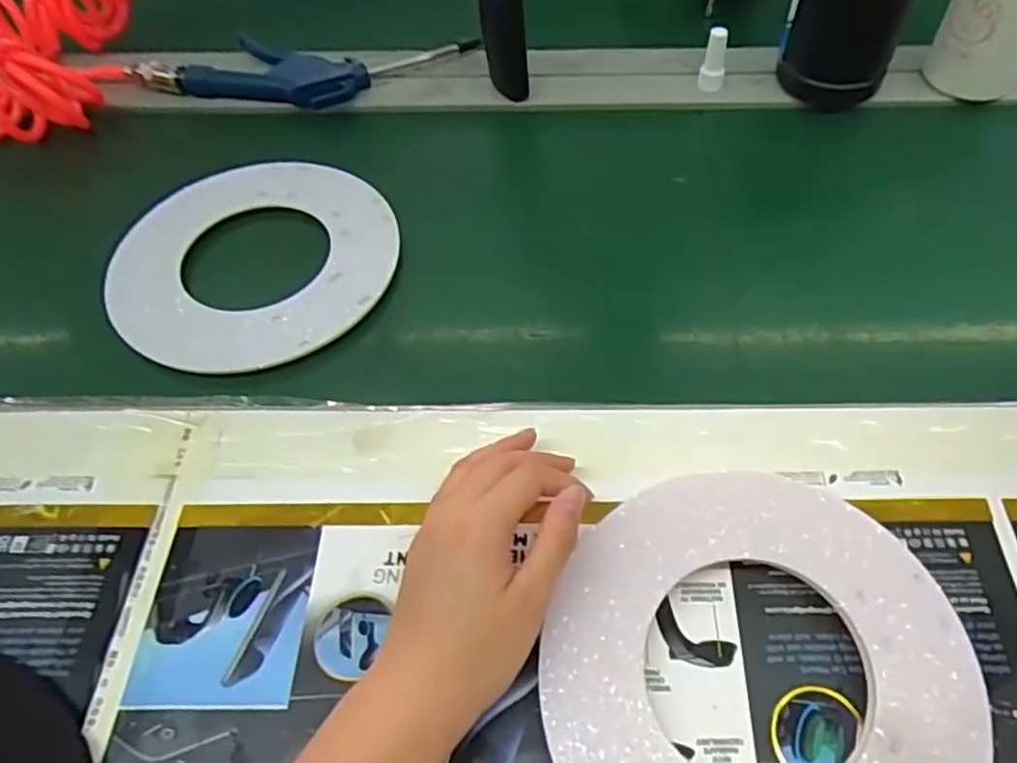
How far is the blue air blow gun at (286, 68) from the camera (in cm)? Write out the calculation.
Endpoints: (132, 75), (479, 39)
Real size ≈ 30.3 cm
Apparent size = √((479 − 132)² + (75 − 39)²) = 349 px
Focal length ≈ 700 px
Depth = focal length × real size / apparent size = 700 × 30.3 / 349 = 60.8 cm
